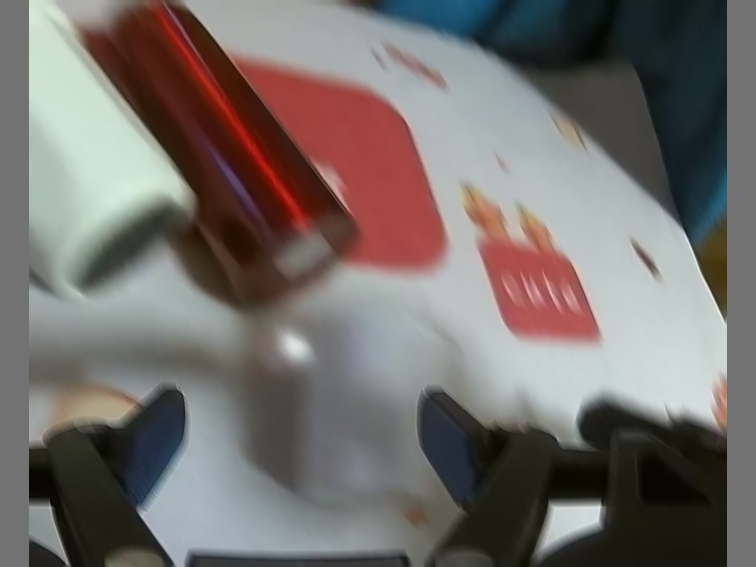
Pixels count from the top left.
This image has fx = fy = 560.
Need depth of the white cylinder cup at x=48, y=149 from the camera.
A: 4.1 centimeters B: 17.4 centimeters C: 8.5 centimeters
B
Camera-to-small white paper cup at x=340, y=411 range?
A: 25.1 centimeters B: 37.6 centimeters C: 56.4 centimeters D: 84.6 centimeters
A
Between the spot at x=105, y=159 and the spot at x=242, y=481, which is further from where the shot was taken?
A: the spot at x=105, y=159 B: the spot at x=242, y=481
B
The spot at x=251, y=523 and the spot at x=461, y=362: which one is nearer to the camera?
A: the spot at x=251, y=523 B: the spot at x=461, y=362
A
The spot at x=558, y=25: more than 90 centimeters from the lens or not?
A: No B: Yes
A
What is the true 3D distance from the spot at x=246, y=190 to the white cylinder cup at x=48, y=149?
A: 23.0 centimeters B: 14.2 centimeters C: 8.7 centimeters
C
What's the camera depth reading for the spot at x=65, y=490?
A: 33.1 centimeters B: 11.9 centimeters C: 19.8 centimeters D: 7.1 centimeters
D
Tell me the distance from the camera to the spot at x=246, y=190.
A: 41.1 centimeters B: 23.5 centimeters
B
